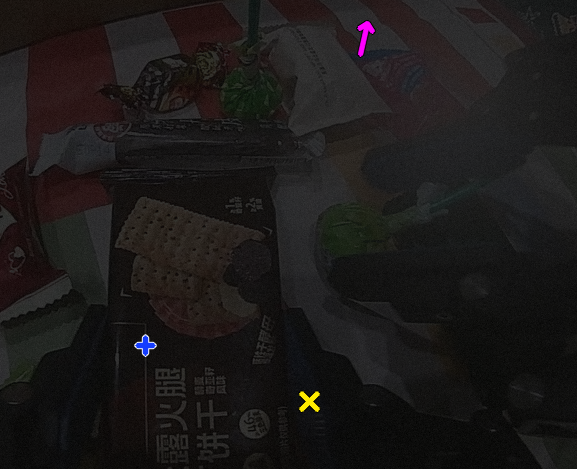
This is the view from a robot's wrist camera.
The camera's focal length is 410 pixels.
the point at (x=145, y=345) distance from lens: 10.3 cm
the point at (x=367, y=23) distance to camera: 22.9 cm
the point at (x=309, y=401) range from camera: 8.9 cm
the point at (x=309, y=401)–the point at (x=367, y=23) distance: 22.2 cm
